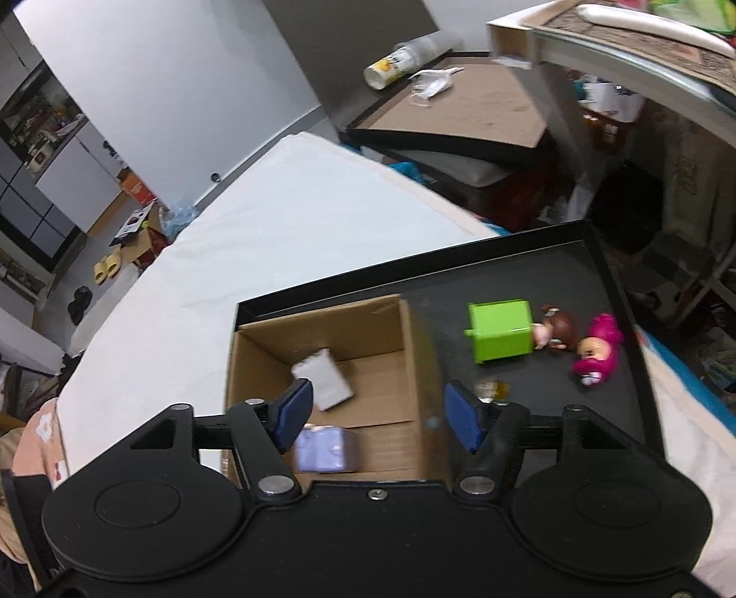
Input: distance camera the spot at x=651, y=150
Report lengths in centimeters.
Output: 47.8
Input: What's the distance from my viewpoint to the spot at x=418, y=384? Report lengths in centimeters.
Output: 21.3
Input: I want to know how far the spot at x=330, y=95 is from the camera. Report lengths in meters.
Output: 0.618
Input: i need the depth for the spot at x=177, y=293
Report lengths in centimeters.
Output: 48.6
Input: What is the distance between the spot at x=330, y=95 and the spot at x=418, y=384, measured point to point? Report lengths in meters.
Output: 0.646
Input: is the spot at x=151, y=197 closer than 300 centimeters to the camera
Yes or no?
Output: yes
